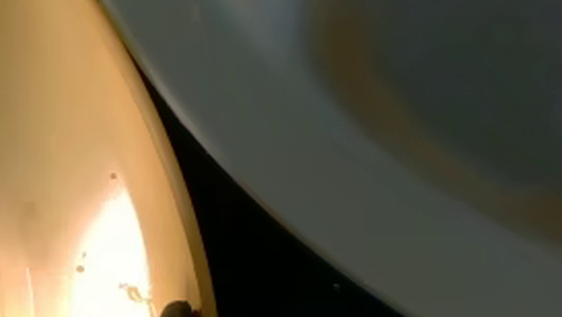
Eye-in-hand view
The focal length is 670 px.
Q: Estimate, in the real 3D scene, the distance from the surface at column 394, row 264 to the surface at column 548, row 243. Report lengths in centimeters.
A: Approx. 2.1 cm.
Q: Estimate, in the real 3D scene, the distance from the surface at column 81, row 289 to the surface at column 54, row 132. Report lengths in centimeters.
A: Approx. 2.4 cm.
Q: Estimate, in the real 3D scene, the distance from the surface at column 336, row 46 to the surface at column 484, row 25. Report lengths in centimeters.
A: Approx. 1.9 cm.
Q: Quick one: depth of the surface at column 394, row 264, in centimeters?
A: Approx. 8.9 cm.
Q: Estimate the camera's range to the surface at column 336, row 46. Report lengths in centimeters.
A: Approx. 9.1 cm.
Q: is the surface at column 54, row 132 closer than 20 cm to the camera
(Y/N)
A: Y.
